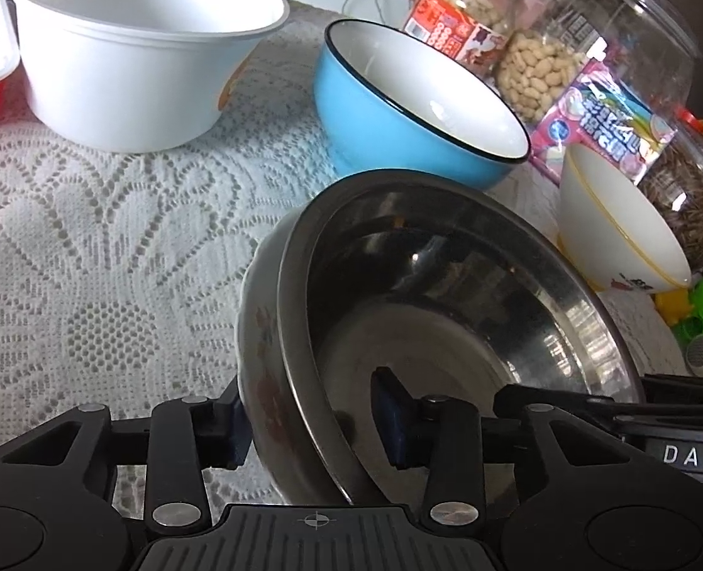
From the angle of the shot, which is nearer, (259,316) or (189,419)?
(189,419)

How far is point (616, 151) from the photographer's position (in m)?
0.414

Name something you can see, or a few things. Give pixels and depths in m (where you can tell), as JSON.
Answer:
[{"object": "floral bowl", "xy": [260, 353], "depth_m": 0.110}, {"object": "steel bowl", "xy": [439, 302], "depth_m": 0.209}, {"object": "blue bowl", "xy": [414, 114]}]

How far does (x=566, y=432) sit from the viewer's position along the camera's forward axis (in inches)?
3.40

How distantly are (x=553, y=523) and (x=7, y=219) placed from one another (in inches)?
8.05

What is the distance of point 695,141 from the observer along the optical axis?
37.8cm

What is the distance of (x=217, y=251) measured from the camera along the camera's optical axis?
19.8 centimetres

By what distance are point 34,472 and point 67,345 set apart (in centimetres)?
9.5

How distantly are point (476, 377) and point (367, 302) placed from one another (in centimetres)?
6.1

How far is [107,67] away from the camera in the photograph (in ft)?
0.507

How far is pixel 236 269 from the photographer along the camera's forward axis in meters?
0.197

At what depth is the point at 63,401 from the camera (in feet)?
0.428

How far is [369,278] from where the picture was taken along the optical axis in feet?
0.623

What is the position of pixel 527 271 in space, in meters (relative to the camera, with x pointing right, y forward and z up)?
(0.081, 0.206, 0.006)

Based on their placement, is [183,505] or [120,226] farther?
[120,226]

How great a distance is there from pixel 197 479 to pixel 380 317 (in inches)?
5.14

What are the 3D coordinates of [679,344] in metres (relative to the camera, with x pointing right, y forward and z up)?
(0.335, 0.391, -0.064)

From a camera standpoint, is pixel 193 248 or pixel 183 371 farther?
pixel 193 248
